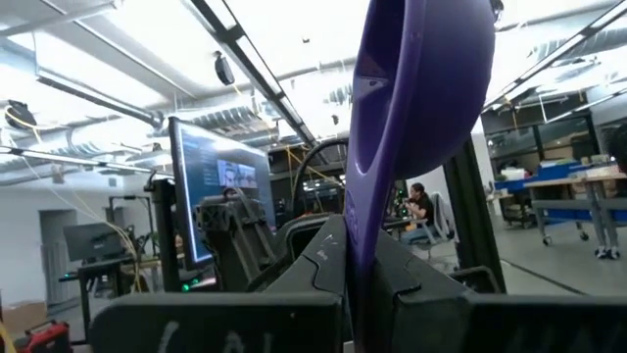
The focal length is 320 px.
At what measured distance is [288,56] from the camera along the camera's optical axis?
3.747m

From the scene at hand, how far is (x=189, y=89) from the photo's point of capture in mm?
4228

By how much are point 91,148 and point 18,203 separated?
116.4 cm

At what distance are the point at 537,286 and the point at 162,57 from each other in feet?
15.208

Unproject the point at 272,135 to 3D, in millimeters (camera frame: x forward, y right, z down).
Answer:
(5087, -691, -699)

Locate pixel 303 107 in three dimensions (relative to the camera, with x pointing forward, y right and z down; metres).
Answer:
(4.378, -0.176, -0.993)

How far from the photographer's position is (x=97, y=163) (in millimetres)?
4686

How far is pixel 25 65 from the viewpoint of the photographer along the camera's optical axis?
9.590ft

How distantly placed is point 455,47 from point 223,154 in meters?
1.155

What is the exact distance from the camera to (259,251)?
379 millimetres

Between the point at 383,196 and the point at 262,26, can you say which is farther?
the point at 262,26

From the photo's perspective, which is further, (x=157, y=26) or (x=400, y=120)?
(x=157, y=26)

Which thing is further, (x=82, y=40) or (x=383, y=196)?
(x=82, y=40)

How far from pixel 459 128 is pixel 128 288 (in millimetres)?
4956

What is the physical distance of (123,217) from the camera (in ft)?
15.865

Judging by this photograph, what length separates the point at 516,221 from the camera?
5587 mm

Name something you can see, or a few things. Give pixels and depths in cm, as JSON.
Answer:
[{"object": "cup", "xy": [411, 109], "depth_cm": 6.8}]

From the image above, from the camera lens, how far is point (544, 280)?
3.247m
